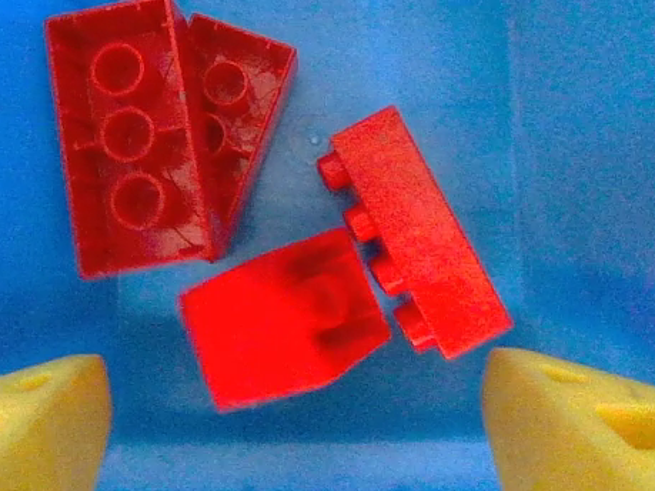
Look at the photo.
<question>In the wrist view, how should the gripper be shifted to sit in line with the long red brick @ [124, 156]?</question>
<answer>Left by 41 mm; up by 17 mm.</answer>
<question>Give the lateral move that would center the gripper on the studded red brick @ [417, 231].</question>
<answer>Right by 31 mm.</answer>
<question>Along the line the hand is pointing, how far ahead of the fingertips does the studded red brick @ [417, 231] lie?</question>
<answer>50 mm.</answer>
